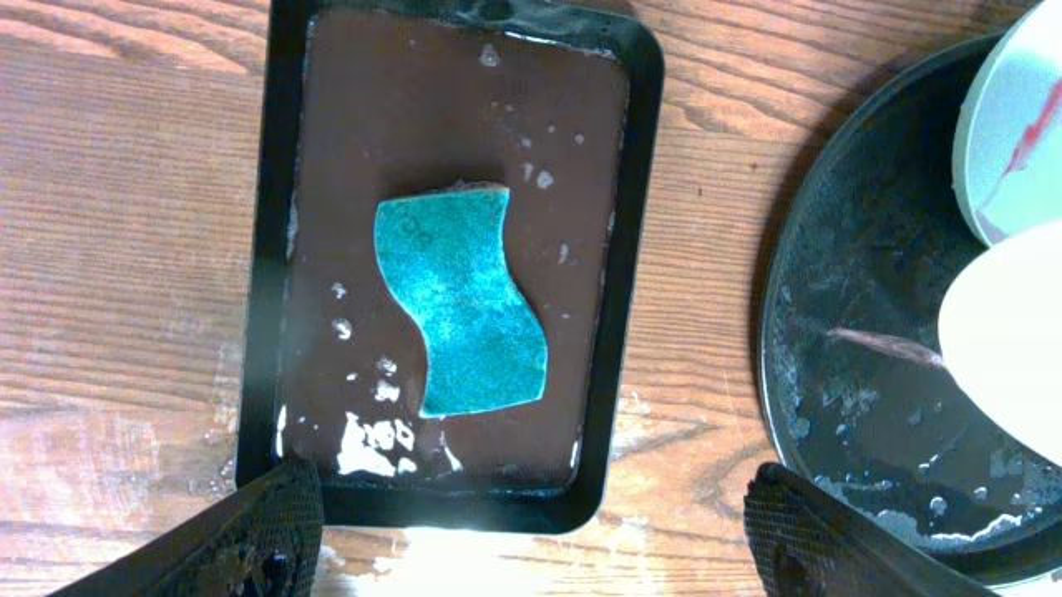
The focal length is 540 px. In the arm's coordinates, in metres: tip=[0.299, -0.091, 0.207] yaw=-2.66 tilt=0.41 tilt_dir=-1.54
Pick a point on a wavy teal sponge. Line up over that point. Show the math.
Wavy teal sponge: at (462, 299)
Going straight down, the gripper lands at: (465, 330)
Error right in the image ≈ -0.001 m
Error up in the image ≈ 0.017 m
Image right, in the arm's axes = (cos(yaw), sin(yaw)) = (cos(-2.66), sin(-2.66)) = (-0.886, -0.463)
Image up, in the arm's axes = (-sin(yaw), cos(yaw)) = (0.463, -0.886)
Move = error right * image right + error up * image up = -0.001 * (-0.886, -0.463) + 0.017 * (0.463, -0.886) = (0.009, -0.015) m
Target = tip + move = (0.299, -0.091) + (0.009, -0.015) = (0.308, -0.106) m
Length of the move = sqrt(0.009^2 + (-0.015)^2) = 0.017 m
Lined up before moving (within 0.02 m)? 0.017 < 0.02, so yes
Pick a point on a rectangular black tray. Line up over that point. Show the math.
Rectangular black tray: at (266, 249)
Going straight down, the gripper lands at: (465, 330)
Error right in the image ≈ -0.098 m
Error up in the image ≈ 0.042 m
Image right, in the arm's axes = (cos(yaw), sin(yaw)) = (cos(-2.66), sin(-2.66)) = (-0.886, -0.463)
Image up, in the arm's axes = (-sin(yaw), cos(yaw)) = (0.463, -0.886)
Move = error right * image right + error up * image up = -0.098 * (-0.886, -0.463) + 0.042 * (0.463, -0.886) = (0.106, 0.008) m
Target = tip + move = (0.299, -0.091) + (0.106, 0.008) = (0.405, -0.083) m
Length of the move = sqrt(0.106^2 + 0.008^2) = 0.106 m
Lined up before moving (within 0.02 m)? 0.106 >= 0.02, so no
